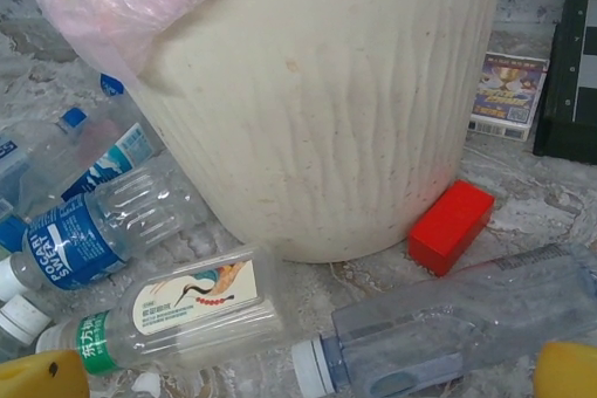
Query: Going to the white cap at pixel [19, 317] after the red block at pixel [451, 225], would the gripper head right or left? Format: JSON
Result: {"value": "left"}
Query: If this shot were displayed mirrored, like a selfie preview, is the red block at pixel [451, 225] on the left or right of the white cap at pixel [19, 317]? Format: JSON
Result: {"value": "left"}
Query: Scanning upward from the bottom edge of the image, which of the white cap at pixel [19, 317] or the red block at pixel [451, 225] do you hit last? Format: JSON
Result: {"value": "the red block"}
